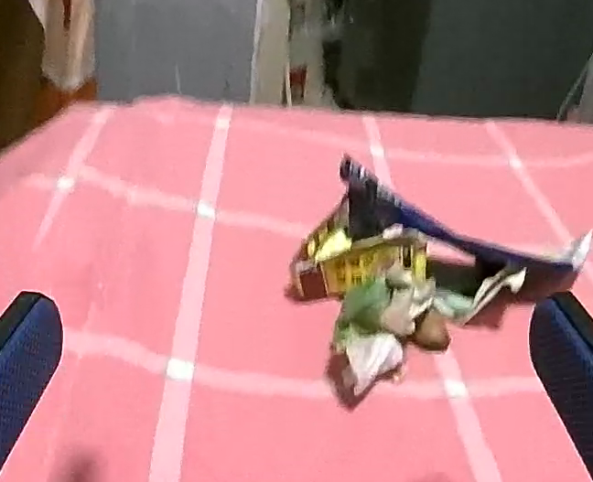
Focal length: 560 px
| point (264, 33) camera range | 67.8 centimetres. |
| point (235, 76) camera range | 70.6 centimetres. |
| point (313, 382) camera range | 21.0 centimetres. |
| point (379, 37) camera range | 130.9 centimetres. |
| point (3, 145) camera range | 34.3 centimetres. |
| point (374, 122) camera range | 41.3 centimetres. |
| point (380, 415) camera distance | 19.9 centimetres. |
